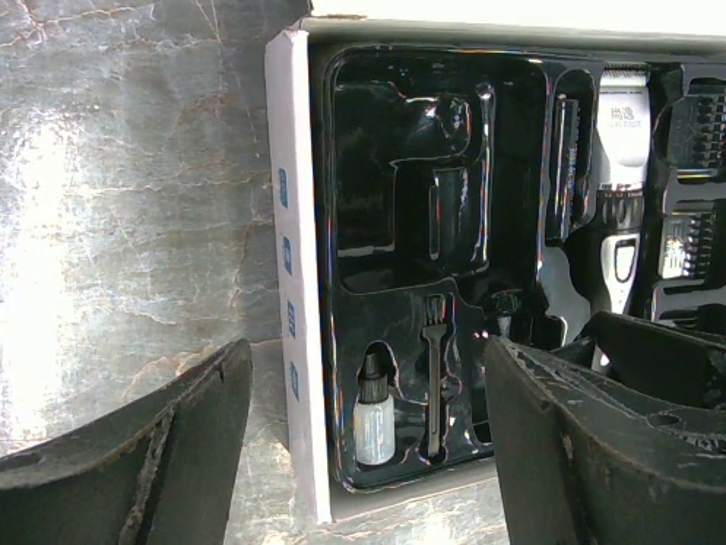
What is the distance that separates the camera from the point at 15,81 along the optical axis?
22.6 cm

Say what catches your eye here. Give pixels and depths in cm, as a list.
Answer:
- clipper (618, 176): 28.0 cm
- small oil bottle (377, 421): 25.8 cm

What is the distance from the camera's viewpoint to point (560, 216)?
272mm

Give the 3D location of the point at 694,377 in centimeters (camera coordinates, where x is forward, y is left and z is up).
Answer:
(21.7, -12.8, -4.1)

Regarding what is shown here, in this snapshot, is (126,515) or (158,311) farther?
(158,311)

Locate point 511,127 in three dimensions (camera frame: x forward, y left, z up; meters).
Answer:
(0.273, -0.071, 0.069)

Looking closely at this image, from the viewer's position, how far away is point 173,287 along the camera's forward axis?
0.27 metres

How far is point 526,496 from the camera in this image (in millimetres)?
108

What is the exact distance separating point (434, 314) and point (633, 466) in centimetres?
18.9

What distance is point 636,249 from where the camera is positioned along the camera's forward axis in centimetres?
29.3

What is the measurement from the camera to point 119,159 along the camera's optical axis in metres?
0.24

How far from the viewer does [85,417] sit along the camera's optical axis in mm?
265

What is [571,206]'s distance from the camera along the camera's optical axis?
0.28 metres

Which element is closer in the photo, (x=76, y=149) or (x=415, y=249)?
(x=76, y=149)

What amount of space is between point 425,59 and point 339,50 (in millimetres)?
43

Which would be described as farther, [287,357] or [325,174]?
[287,357]

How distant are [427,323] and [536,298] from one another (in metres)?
0.06

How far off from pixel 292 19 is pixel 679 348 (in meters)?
0.21
